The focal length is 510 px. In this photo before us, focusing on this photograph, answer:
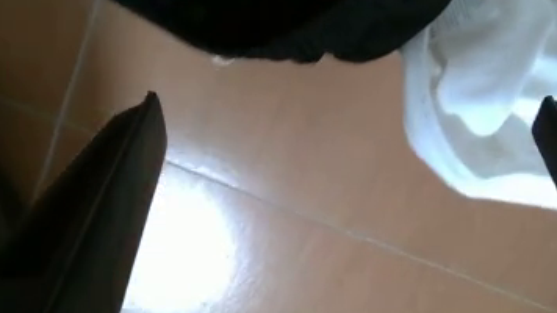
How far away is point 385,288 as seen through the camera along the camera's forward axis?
2.241ft

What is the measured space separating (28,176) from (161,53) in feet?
0.733

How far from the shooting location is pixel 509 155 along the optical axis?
26.4 cm

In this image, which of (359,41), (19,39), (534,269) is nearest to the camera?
(359,41)

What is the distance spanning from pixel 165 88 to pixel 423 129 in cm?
39.9

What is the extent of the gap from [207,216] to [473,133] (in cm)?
44.3

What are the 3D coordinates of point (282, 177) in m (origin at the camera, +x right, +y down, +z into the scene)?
(0.006, 0.025, 0.631)

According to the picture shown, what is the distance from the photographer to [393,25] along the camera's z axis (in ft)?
0.689

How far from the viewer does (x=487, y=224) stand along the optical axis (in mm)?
651

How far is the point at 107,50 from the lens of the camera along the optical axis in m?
0.584

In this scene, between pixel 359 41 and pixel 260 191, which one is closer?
pixel 359 41

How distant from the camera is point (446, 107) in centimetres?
25.0

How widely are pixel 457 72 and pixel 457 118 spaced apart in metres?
0.024

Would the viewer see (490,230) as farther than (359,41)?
Yes

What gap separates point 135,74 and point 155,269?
0.253 meters

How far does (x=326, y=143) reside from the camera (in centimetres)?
61.5

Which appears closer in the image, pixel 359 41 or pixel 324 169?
pixel 359 41

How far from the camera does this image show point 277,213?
647 mm

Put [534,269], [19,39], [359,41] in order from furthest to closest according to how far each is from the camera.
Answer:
[534,269] > [19,39] > [359,41]

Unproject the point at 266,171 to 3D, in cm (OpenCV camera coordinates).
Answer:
(-1.3, 1.8, 62.8)

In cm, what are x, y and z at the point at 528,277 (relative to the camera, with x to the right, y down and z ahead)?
(34.0, 16.5, 67.7)

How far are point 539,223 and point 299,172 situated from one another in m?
0.323

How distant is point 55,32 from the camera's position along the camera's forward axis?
580mm
